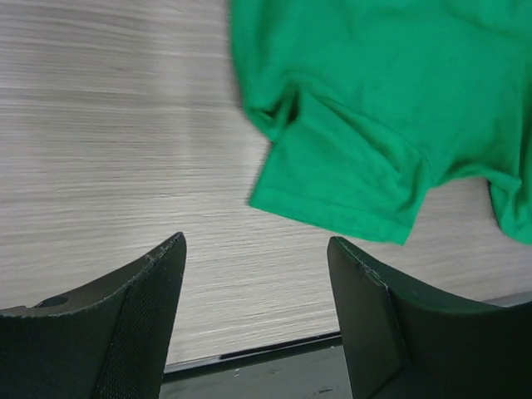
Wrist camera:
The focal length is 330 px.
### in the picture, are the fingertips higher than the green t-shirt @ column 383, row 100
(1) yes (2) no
2

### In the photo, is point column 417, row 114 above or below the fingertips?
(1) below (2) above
2

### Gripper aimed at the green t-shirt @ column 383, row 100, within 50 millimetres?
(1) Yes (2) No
2

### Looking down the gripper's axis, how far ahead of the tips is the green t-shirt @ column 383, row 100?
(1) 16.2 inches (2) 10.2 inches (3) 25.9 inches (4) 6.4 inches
4

